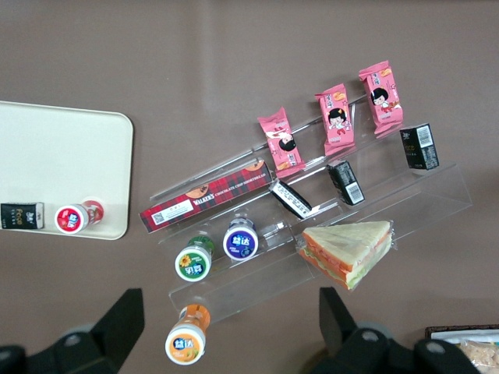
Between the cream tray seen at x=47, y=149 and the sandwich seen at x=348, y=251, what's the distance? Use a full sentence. The estimated distance from the sandwich to the cream tray is 61.9 cm.
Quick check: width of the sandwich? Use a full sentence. The breadth of the sandwich is about 12.5 cm.
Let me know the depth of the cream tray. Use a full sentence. The camera is separated from the cream tray by 61.9 cm.
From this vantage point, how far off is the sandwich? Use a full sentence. Seen from the camera, the sandwich lies at a depth of 40.9 cm.
